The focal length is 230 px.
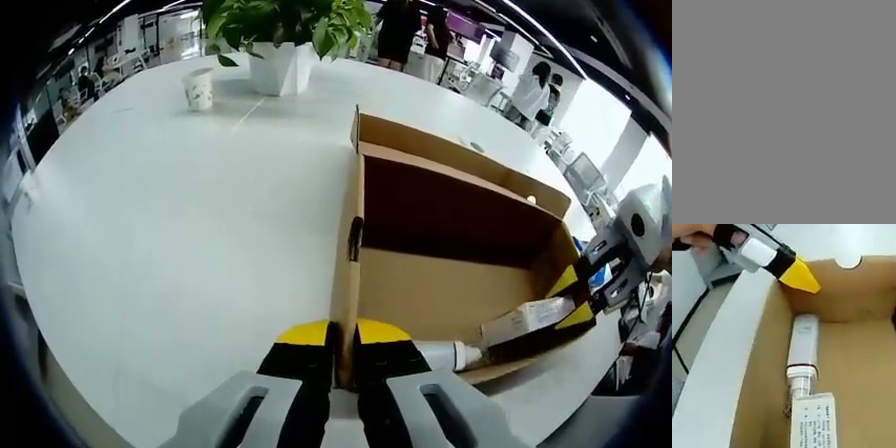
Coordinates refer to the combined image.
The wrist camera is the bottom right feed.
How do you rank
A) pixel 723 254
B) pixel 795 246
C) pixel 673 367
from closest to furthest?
pixel 795 246 → pixel 673 367 → pixel 723 254

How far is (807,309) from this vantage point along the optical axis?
27.6 centimetres

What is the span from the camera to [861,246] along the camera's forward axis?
0.50 meters

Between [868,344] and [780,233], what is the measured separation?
0.62 meters

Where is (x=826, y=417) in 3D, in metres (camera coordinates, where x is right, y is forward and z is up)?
(0.024, 0.123, -0.047)

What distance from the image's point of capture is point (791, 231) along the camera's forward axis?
0.73 m

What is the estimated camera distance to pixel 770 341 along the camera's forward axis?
0.19 m

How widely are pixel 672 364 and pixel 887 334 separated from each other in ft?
5.70

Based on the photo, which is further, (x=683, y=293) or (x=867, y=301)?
(x=683, y=293)

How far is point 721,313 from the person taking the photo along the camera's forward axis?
39.3 cm

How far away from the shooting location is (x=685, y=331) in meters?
1.97

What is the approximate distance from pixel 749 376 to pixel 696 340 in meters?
1.79

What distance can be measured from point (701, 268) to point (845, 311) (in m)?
2.38

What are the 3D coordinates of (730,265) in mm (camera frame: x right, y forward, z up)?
(-635, 2568, 855)

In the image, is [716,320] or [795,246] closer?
[716,320]

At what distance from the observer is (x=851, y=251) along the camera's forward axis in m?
0.48

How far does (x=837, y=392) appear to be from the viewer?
0.688ft

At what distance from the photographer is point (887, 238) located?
526mm

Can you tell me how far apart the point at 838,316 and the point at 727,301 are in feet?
0.75

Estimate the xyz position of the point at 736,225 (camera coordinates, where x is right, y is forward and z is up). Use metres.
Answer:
(-0.046, 0.192, 0.105)

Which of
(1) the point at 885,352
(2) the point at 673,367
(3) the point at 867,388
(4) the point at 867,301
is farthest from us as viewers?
(2) the point at 673,367

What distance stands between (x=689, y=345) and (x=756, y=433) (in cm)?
180.4

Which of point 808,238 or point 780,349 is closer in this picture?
point 780,349
